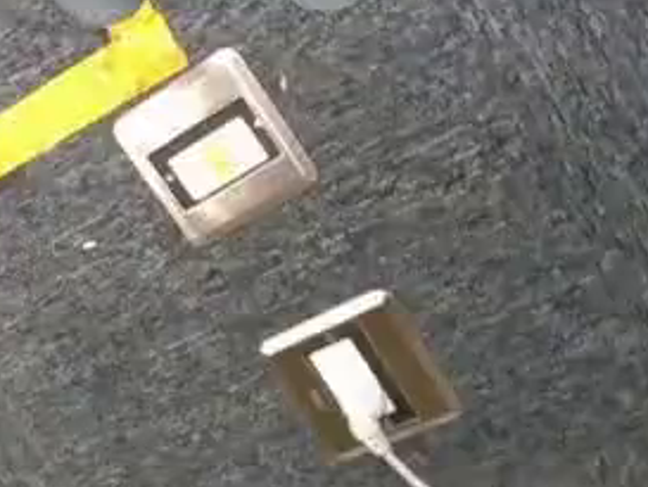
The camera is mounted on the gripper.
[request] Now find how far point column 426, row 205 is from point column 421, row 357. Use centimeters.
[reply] Roughly 12.0 cm.
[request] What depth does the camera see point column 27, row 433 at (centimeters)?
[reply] Roughly 89.3 cm.
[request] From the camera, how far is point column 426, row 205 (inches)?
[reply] Roughly 28.9 in.
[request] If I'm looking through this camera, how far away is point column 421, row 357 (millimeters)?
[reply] Roughly 783 mm.
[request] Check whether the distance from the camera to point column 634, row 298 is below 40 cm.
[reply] No.
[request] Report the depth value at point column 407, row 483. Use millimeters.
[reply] Roughly 831 mm.
